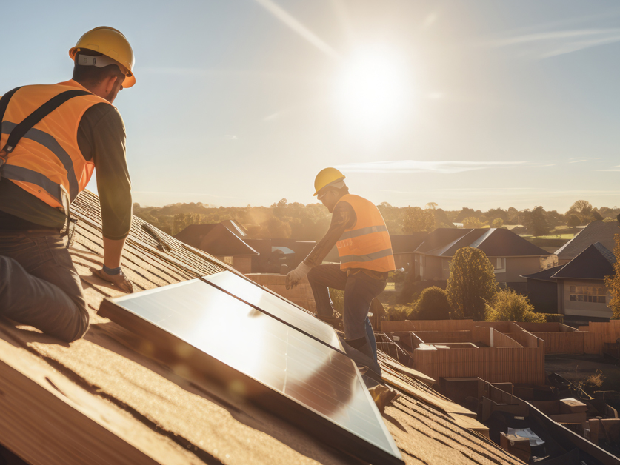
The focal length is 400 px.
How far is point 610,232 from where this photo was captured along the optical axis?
56.2m

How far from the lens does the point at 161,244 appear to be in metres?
7.51

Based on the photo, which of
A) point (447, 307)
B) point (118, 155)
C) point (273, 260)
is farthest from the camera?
point (273, 260)

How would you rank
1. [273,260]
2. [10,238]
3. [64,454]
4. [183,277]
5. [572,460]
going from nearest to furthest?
[64,454], [10,238], [183,277], [572,460], [273,260]

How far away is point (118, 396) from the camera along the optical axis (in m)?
1.41

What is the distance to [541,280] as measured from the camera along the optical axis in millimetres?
46354

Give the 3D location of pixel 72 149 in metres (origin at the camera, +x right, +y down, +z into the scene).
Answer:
(-1.29, -0.45, 2.05)

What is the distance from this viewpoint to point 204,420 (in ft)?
5.18

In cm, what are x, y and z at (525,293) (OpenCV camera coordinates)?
(2307, 666, 4728)

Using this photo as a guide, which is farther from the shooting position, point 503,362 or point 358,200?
point 503,362

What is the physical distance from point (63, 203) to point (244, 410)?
1.40m

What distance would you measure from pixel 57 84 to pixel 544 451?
1153cm

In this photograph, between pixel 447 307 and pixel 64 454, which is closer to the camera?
pixel 64 454

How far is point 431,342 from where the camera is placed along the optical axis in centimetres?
2482

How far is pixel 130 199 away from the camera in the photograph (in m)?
2.33

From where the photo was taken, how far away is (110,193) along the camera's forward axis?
224cm

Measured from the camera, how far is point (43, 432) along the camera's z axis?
1042 millimetres

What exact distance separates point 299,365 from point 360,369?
2.05 metres

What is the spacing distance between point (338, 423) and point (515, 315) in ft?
112

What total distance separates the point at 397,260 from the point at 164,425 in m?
70.4

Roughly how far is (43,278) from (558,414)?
1603cm

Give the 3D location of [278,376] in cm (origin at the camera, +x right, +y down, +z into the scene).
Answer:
(-17, 74, 206)

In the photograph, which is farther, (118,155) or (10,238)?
(118,155)
